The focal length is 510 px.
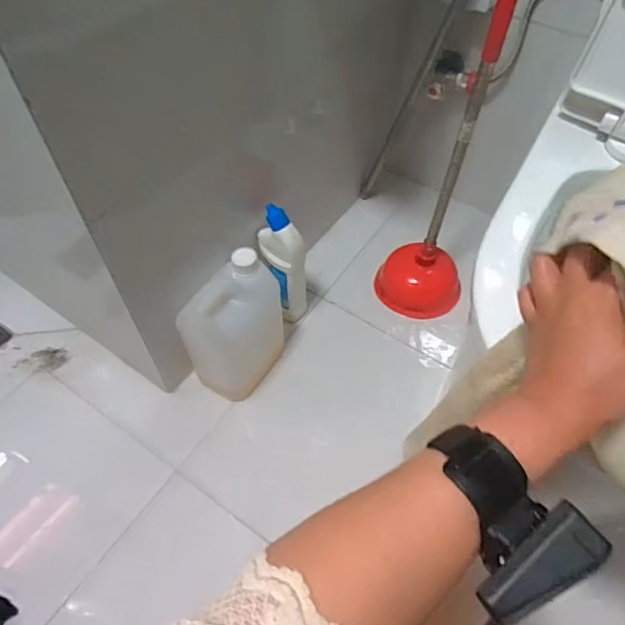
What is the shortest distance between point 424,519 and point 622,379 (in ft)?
0.443

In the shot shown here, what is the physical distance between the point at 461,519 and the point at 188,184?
0.652 m

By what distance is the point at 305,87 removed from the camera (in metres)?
0.921

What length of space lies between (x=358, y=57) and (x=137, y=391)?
0.732 meters

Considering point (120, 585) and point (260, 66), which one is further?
point (260, 66)

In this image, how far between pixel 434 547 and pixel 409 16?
38.40 inches

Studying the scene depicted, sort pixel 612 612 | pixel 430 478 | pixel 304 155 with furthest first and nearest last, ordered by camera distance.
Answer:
pixel 304 155
pixel 612 612
pixel 430 478

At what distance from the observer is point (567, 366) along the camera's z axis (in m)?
0.296

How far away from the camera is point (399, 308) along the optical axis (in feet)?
3.209

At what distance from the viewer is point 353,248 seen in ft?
3.416

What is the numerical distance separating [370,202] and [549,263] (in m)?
0.817

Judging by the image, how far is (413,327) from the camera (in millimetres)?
967

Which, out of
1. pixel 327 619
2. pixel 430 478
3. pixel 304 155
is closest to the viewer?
pixel 327 619

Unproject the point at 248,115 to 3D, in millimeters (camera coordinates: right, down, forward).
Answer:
(-107, -331, 856)

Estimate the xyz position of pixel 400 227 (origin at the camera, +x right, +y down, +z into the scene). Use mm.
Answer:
(184, -177, 1067)

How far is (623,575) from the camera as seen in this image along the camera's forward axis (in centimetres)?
70.8

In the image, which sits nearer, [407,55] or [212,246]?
[212,246]

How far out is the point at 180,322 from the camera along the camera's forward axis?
733 millimetres

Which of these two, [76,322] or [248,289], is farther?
[76,322]

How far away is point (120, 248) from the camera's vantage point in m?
0.648

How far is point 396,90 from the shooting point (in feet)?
3.311

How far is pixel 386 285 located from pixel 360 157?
274mm

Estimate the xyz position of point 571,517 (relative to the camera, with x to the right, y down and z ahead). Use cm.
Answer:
(13.4, 10.6, 26.8)
